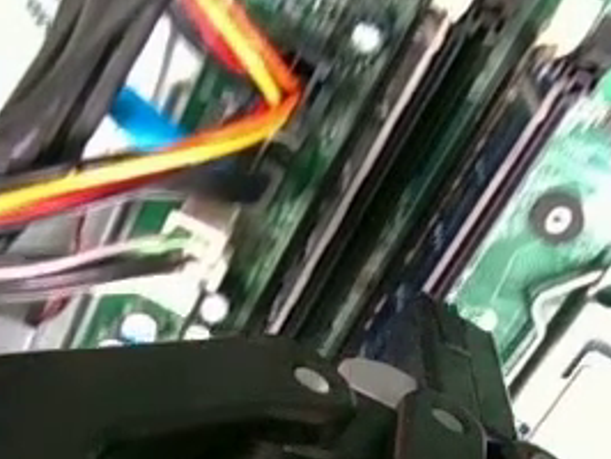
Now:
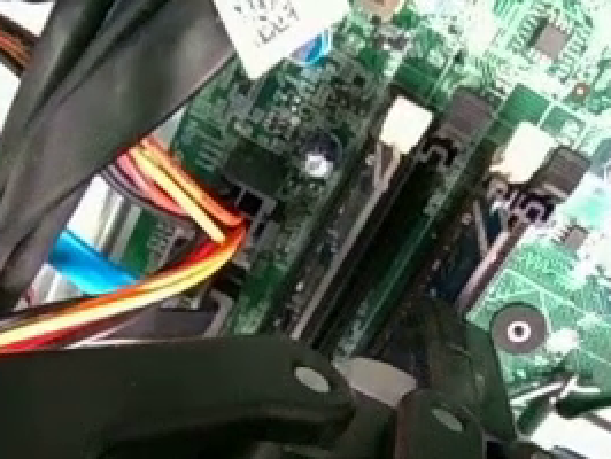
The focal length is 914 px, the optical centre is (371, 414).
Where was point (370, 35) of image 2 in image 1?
out of view
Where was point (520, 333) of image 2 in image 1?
[559, 222]
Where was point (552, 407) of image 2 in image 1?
[590, 298]
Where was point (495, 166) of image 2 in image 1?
[541, 39]
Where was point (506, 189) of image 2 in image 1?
[552, 60]
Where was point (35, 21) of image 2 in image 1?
out of view
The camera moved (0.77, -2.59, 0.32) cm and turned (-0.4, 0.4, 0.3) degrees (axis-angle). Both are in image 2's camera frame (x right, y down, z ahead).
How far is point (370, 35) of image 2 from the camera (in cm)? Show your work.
Match in image 1: out of view, so can't triangulate
Depth ≈ 16.4 cm
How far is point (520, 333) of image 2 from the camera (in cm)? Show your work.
Match in image 1: (559, 222)
Lens distortion: small
With the camera's turn undone = (559, 222) rotated by (0.4, -0.4, -0.3) degrees = (552, 215)
Disparity in y = 215 - 333 = -118 px
Pixels from centre = 215 - 414 = -199 px
Depth = (focal length × move down - pixels from centre × move ahead) / disparity = (914 × (-2.59) - (-199) × 0.32) / (-118) = (-2367.26 - (-63.68)) / (-118) = -2303.58 / (-118) = 19.5 cm
